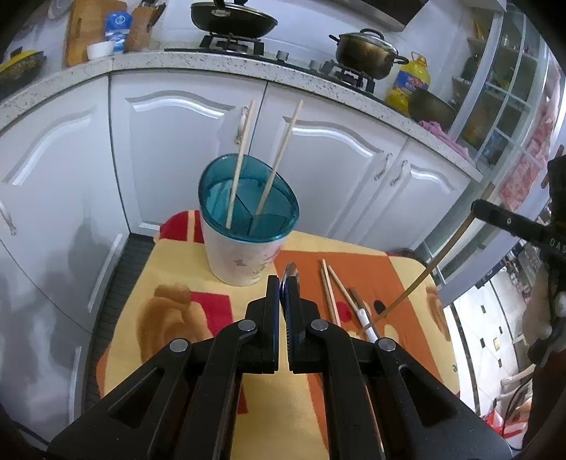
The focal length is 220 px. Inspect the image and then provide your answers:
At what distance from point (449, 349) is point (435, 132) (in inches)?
28.49

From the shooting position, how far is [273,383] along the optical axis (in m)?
0.218

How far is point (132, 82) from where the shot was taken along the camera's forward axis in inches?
14.77

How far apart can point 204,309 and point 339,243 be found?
11.08 inches

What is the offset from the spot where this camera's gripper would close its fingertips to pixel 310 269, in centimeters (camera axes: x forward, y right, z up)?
(22.9, 5.2, -2.8)

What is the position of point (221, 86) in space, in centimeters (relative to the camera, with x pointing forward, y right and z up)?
(43.5, -14.4, 35.5)

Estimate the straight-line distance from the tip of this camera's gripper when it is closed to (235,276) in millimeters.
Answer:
157

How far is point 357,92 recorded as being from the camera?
455mm

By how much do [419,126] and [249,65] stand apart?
0.497 metres

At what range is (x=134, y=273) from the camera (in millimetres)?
711

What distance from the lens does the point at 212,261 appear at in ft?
0.894

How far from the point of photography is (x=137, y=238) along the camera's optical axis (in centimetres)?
81.9

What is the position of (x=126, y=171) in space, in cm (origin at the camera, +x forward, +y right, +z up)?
(57.9, -51.6, 20.2)

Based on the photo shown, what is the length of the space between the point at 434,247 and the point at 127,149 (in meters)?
1.356

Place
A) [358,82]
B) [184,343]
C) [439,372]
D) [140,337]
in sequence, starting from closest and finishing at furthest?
1. [184,343]
2. [140,337]
3. [439,372]
4. [358,82]

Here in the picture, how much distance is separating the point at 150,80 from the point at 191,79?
11.8 centimetres

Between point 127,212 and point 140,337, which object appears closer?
point 140,337

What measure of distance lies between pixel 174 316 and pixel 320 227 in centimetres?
65.6

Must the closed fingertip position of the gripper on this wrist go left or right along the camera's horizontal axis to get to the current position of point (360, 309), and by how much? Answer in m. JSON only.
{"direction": "right", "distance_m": 0.127}

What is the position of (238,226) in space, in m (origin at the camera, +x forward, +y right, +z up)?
(0.276, -0.053, 0.007)

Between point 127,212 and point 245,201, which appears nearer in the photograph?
point 245,201

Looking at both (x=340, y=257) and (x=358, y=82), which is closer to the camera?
(x=340, y=257)

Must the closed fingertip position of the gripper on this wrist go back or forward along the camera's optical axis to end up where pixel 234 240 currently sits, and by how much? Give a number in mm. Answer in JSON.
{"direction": "forward", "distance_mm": 84}

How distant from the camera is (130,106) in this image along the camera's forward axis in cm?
42.5

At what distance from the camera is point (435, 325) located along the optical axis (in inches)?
13.24

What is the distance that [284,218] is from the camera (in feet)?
0.880

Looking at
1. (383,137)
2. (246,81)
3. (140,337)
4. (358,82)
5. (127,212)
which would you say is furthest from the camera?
(127,212)
